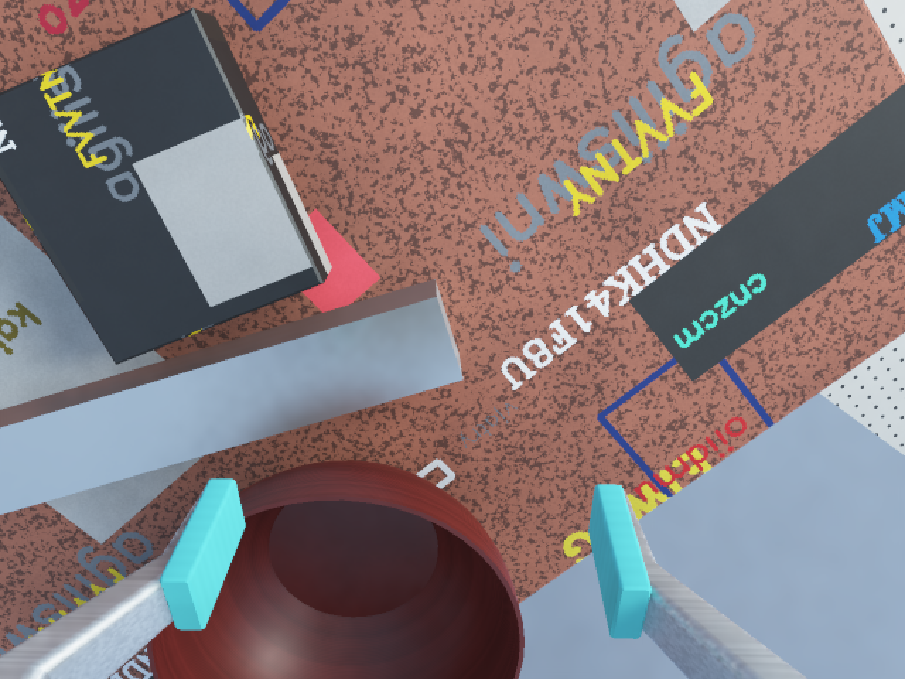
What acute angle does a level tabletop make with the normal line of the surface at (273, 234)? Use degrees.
90 degrees
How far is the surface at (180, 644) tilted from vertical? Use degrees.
10 degrees
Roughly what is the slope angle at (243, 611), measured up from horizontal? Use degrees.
49 degrees
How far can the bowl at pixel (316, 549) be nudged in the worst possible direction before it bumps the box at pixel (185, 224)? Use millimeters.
47 millimeters
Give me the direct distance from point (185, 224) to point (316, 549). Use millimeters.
122 millimeters
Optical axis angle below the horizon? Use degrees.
69 degrees
